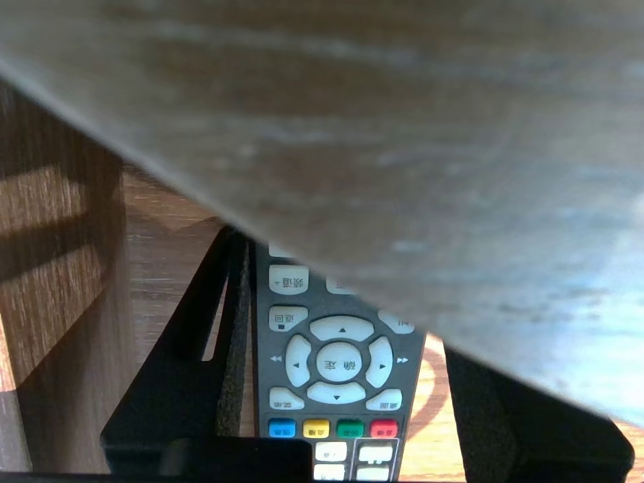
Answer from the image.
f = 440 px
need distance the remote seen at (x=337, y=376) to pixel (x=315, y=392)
0.009 meters

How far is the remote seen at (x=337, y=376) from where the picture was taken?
0.128 meters

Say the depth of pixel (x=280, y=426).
0.135 meters

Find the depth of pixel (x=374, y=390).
0.131 meters

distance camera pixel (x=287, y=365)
0.124 meters

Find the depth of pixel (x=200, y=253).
0.126 meters

